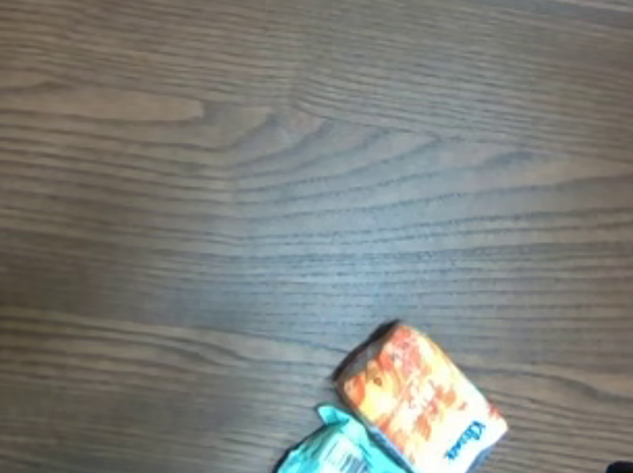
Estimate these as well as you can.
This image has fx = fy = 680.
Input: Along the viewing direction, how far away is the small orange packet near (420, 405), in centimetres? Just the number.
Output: 33.7
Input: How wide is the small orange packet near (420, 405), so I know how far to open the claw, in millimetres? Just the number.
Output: 51
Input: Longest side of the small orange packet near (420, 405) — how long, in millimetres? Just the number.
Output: 80
